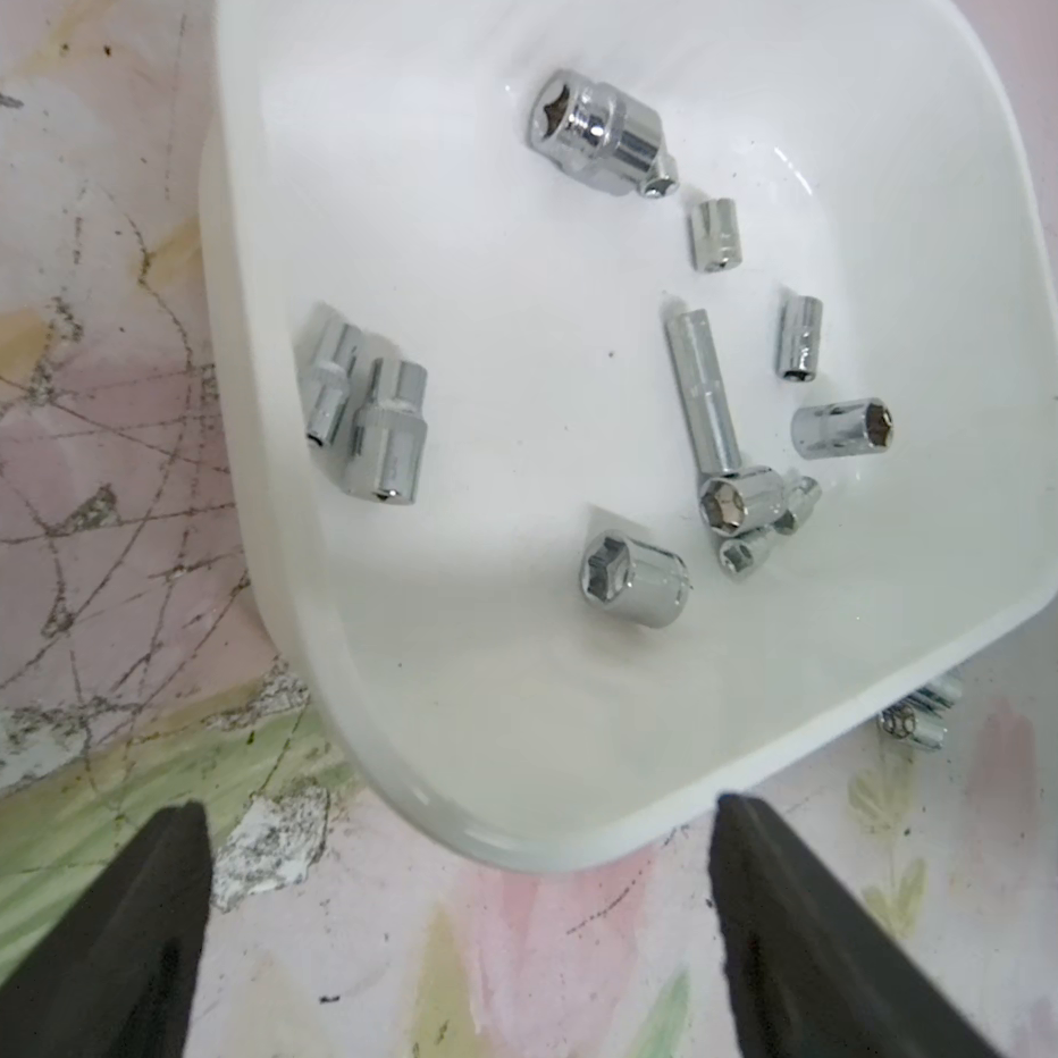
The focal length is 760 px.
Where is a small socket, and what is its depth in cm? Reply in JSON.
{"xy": [841, 428], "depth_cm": 25.3}
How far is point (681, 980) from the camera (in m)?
0.207
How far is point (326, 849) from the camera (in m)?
0.164
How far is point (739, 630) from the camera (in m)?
0.217
